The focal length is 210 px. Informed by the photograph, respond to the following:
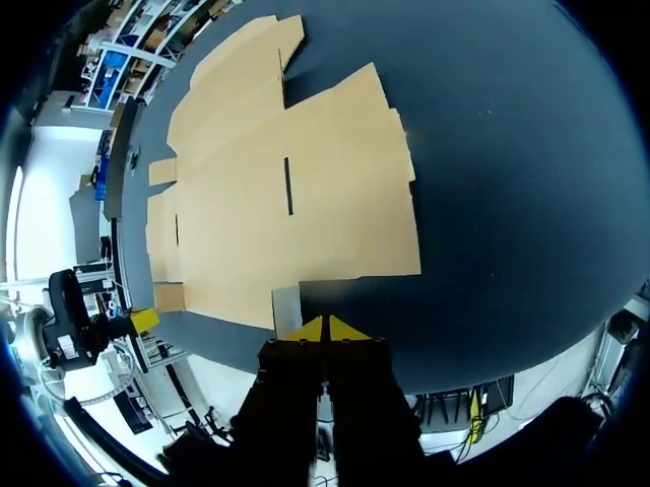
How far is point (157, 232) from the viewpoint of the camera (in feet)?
0.833

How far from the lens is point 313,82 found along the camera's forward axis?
0.455 feet

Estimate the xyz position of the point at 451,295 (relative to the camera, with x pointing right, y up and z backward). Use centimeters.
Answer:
(7.2, -3.0, -10.7)

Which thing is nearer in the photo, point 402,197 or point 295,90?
point 402,197

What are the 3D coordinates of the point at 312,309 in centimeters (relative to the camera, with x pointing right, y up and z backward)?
(-1.1, -4.7, -14.7)

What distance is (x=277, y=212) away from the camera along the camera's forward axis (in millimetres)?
156

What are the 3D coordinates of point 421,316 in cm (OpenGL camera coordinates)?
(5.7, -4.3, -11.5)

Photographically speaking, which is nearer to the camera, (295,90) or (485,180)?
(485,180)

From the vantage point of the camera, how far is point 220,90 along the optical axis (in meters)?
0.195

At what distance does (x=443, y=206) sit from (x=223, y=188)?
7.31 inches

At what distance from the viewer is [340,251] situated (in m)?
0.135

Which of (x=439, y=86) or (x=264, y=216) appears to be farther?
(x=264, y=216)

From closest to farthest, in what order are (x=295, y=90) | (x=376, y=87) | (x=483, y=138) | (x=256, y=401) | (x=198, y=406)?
(x=256, y=401)
(x=483, y=138)
(x=376, y=87)
(x=295, y=90)
(x=198, y=406)

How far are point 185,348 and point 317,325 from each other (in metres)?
0.305

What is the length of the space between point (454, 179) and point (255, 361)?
0.735 ft

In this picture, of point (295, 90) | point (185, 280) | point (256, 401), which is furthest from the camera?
point (185, 280)

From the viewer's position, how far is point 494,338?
93 millimetres

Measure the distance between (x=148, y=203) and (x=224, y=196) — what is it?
206 millimetres

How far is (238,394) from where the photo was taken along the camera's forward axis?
1.423 meters

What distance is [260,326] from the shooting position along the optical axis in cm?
17.0

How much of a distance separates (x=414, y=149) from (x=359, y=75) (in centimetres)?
7.1

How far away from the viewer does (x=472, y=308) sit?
0.330 ft

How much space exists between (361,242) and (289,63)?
7.21 inches
